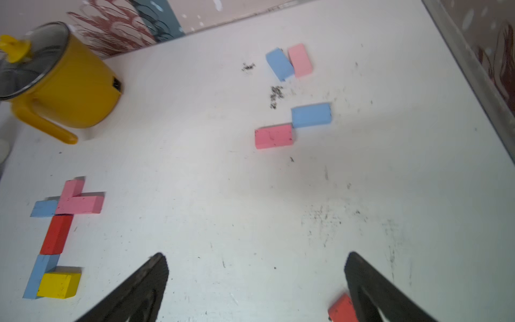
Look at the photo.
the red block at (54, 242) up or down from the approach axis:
Down.
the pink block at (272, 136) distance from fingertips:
21.4 centimetres.
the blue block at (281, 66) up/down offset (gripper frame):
Up by 8.2 centimetres.
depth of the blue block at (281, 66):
33.9 centimetres.
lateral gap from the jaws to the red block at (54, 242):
Left by 35.4 centimetres.
